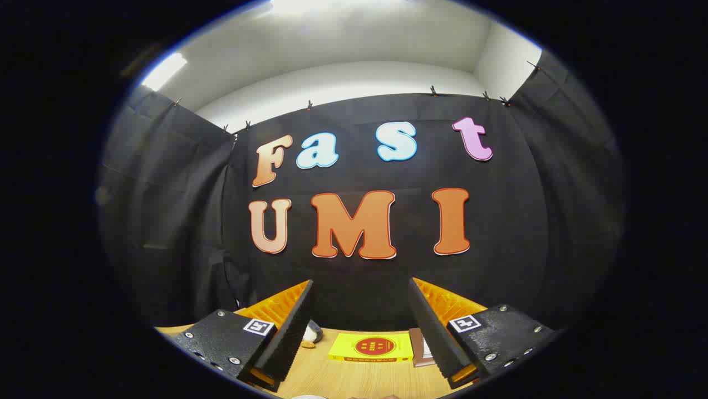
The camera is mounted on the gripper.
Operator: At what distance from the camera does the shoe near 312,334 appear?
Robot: 17.5 in
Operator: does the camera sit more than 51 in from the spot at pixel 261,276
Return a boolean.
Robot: false
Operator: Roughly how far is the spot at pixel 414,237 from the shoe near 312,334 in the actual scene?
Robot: 22.4 in
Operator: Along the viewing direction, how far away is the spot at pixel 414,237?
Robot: 26.4 in
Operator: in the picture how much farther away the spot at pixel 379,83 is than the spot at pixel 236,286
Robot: 9.4 in
